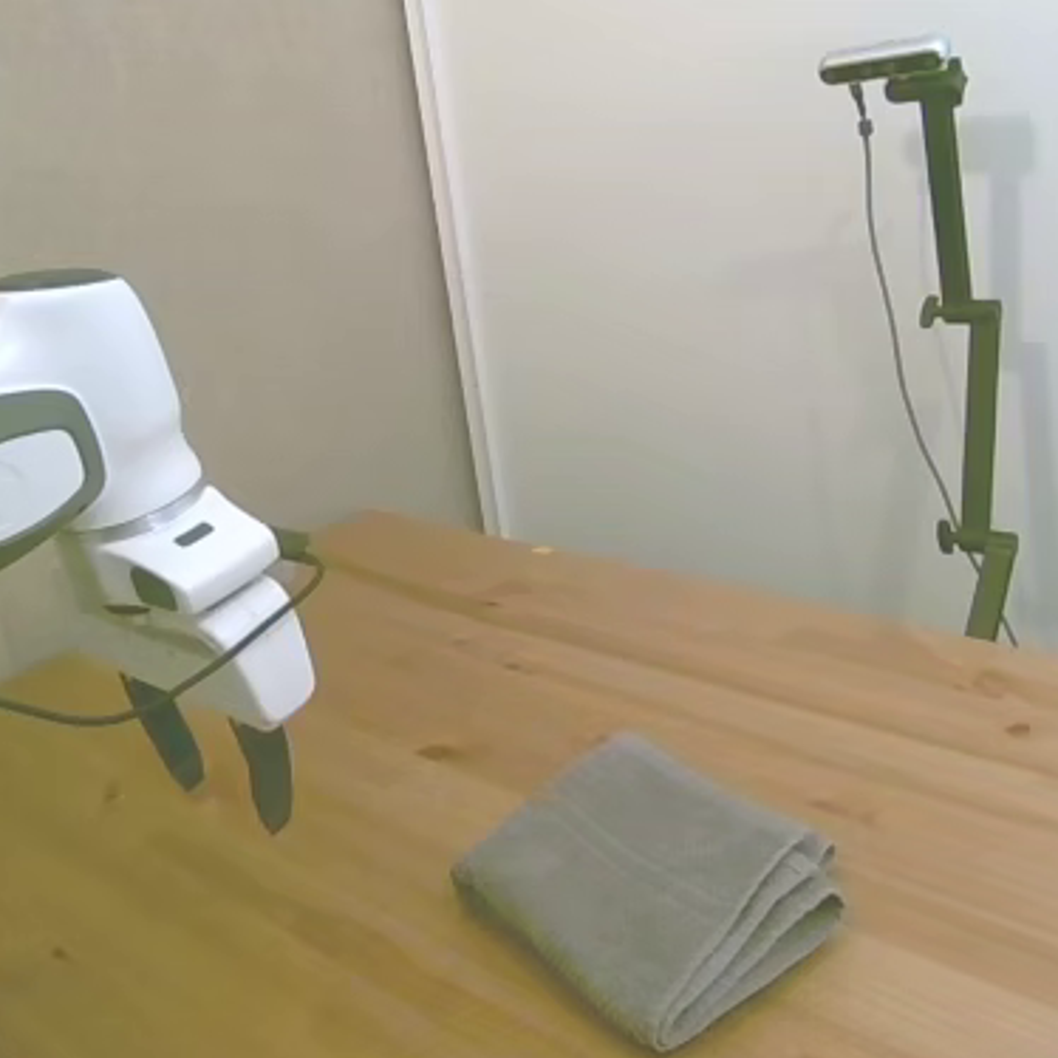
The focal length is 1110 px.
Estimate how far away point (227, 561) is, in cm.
58.8
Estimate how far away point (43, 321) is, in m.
0.553
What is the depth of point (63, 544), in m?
0.607
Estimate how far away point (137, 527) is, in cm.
59.6
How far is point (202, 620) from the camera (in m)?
0.584
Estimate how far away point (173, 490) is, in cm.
60.6
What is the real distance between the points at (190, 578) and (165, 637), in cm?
8.3
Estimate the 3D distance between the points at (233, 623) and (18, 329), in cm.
18.5
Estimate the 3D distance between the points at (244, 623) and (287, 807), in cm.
15.9
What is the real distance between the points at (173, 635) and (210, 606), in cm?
6.9
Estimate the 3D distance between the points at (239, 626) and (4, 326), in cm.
19.3
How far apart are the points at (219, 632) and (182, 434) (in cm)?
11.4
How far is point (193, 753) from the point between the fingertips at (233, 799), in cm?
4.4
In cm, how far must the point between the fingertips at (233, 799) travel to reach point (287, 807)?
5.0
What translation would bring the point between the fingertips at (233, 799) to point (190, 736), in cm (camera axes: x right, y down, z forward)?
-3.3, -3.4, 1.9
